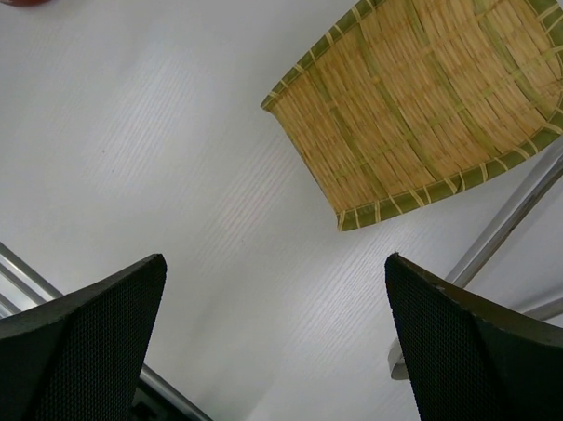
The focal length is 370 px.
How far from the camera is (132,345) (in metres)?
0.12

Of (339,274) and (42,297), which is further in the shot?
(42,297)

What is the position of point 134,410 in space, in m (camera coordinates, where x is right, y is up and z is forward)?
(-0.152, -0.207, 0.372)

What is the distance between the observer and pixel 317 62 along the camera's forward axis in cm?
28.8

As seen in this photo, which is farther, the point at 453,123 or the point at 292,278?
the point at 292,278

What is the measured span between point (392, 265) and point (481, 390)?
70mm

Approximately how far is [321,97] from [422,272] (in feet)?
0.68

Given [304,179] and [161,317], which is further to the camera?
[161,317]

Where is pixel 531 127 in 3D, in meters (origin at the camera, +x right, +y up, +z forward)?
(0.185, 0.061, 0.266)

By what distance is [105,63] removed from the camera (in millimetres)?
351

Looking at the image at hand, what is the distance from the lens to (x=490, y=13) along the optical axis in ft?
0.89

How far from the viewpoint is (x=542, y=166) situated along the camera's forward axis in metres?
0.29

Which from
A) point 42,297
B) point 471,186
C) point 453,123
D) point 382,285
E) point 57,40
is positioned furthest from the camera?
point 42,297

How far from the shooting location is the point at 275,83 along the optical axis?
0.32 meters

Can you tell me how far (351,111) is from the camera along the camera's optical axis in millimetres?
299

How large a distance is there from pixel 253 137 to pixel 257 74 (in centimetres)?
5.5

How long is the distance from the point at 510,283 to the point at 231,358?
0.862 ft

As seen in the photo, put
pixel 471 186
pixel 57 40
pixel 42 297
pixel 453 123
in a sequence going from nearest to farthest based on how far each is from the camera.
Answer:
pixel 471 186, pixel 453 123, pixel 57 40, pixel 42 297

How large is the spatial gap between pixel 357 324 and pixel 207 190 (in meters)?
0.19

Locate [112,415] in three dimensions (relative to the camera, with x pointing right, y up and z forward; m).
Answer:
(-0.049, -0.060, 0.104)

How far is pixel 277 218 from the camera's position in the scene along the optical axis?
33.5 centimetres

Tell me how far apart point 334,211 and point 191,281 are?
0.16 metres

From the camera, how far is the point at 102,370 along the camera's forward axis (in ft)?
0.32
